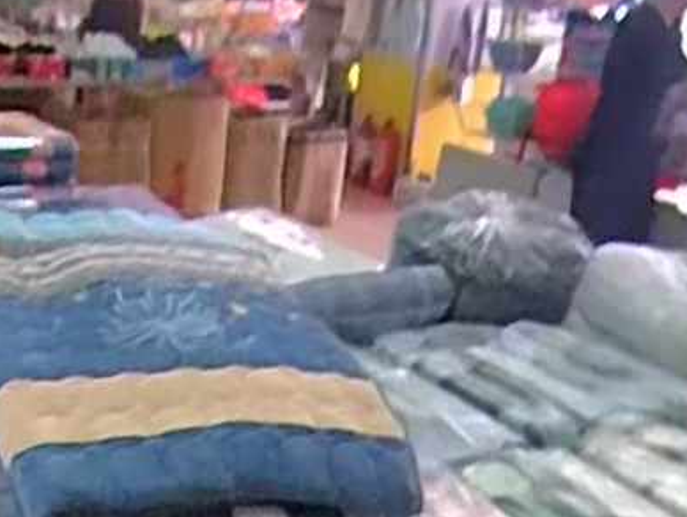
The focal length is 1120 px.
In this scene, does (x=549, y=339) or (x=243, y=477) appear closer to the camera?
(x=243, y=477)

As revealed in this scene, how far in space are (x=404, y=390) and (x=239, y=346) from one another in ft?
3.574

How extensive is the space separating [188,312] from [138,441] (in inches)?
12.94

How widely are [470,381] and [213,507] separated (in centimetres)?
125.2

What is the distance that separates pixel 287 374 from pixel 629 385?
1.384m

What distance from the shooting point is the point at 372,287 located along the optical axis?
2.884 metres

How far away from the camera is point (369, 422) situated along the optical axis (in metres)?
1.498

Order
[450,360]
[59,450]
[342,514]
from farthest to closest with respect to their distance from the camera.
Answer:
[450,360], [342,514], [59,450]

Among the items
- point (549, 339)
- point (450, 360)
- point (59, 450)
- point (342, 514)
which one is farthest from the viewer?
point (549, 339)

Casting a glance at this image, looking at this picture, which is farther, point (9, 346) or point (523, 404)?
point (523, 404)

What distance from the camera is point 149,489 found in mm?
1282

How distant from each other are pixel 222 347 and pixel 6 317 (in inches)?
12.64

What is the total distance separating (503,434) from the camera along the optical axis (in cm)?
224.2

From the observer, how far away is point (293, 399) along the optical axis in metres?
1.446

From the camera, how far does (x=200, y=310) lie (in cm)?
161.2

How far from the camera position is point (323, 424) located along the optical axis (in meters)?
1.460

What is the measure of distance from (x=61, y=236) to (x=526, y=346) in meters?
1.364

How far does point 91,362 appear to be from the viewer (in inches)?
57.57

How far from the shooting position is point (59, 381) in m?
1.403

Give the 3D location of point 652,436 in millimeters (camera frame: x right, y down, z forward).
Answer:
(608, 353, 2244)

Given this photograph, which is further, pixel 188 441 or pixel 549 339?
pixel 549 339

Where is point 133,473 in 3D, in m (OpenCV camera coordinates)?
(-0.245, 0.251, 1.279)

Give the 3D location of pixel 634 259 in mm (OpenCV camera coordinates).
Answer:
(721, 4, 2845)
